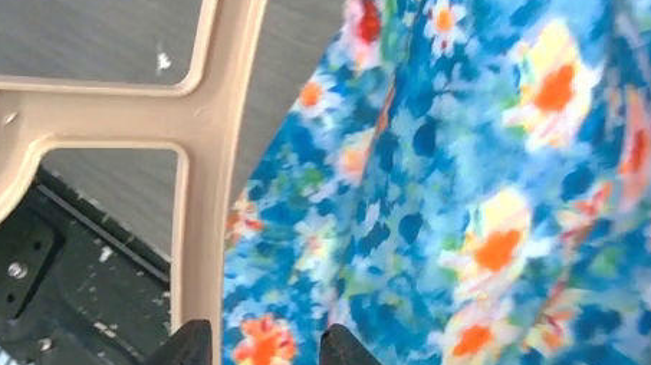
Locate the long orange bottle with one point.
Not found.
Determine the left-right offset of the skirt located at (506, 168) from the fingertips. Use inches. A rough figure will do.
right: 3
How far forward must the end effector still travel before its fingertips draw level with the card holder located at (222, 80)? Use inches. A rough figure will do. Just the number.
No card holder in this image.
